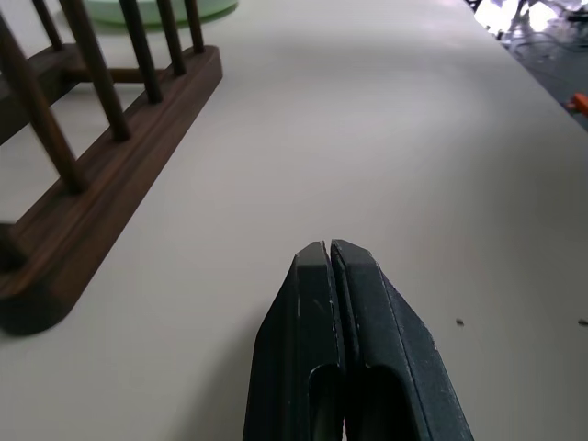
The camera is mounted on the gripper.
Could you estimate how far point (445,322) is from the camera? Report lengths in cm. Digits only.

11.7

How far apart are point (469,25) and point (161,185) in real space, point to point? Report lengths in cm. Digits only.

33.4

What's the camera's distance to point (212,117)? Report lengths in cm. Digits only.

22.5

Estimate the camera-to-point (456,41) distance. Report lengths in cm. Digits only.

31.2

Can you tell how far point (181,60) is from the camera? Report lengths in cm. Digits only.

22.2

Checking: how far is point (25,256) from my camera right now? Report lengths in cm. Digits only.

11.7

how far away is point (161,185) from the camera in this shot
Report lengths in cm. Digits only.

17.6

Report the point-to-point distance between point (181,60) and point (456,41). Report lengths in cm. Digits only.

23.5

